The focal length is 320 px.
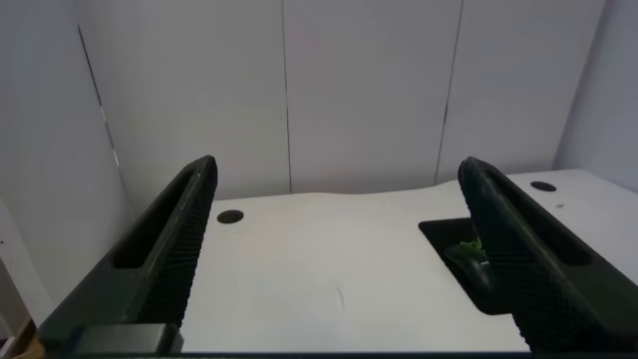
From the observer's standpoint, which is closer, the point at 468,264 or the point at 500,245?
the point at 500,245

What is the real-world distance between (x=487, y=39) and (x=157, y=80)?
777mm

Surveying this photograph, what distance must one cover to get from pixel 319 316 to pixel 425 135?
1.864ft

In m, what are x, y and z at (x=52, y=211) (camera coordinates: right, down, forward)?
(-0.359, 0.046, 0.440)

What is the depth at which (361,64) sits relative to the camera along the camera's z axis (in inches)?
29.46

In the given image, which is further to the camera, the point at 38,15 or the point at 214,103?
the point at 214,103

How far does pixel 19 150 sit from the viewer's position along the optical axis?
39.1 centimetres

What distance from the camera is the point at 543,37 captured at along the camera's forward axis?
807 mm

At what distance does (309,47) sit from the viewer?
71.5 centimetres

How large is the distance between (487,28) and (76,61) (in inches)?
34.92

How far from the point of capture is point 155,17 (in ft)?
2.097

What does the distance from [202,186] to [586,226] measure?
0.837m

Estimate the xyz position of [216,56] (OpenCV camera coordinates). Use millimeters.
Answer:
(-207, -263, 691)

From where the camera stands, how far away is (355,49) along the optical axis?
0.733 meters

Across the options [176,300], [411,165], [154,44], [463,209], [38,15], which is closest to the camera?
[176,300]

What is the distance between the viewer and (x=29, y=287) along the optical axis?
0.394 m

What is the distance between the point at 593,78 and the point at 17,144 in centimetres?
123.5

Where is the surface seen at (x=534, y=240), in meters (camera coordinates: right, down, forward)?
(0.058, 0.016, 0.084)

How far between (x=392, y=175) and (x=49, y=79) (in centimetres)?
74.3

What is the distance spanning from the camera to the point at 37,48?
0.465 m

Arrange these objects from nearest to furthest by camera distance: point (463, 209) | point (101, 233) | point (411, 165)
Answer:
point (101, 233) < point (463, 209) < point (411, 165)

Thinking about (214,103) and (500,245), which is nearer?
(500,245)

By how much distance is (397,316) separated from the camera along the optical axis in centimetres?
46.7
